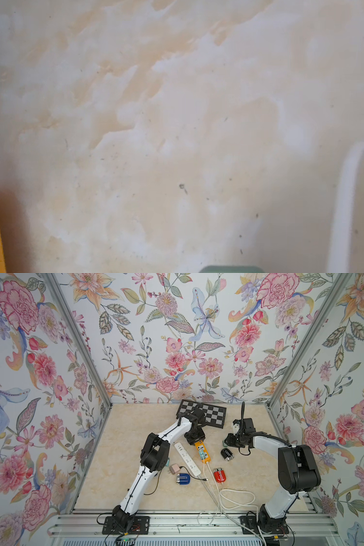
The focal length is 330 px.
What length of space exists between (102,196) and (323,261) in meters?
0.110

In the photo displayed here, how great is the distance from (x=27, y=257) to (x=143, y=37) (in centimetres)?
12.8

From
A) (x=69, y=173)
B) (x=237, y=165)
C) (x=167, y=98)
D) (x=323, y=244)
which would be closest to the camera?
(x=323, y=244)

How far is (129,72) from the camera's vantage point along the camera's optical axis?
6.76 inches

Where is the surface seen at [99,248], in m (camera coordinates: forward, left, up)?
(0.167, 0.040, -0.053)

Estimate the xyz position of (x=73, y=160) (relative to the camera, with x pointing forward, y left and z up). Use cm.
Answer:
(18.2, 5.6, -1.3)

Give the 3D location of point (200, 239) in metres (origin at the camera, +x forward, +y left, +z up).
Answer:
(0.142, -0.009, -0.043)

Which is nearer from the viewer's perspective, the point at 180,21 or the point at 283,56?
the point at 283,56

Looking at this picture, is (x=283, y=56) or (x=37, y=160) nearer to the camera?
(x=283, y=56)

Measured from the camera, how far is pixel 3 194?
205 millimetres

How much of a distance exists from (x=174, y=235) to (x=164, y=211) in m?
0.011

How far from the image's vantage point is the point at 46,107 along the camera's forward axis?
196mm

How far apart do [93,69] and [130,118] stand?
34mm

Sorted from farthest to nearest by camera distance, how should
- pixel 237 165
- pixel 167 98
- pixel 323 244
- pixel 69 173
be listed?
pixel 69 173 → pixel 167 98 → pixel 237 165 → pixel 323 244

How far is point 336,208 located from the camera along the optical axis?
0.381 ft

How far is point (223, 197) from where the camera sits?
139 millimetres

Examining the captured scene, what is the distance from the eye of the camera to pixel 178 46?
0.160m

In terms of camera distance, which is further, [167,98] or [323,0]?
[167,98]

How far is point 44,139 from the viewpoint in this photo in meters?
0.194

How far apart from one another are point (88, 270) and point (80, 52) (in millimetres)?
107

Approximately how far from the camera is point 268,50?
13.9 centimetres

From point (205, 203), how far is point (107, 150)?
0.194ft

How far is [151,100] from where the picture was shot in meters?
0.163
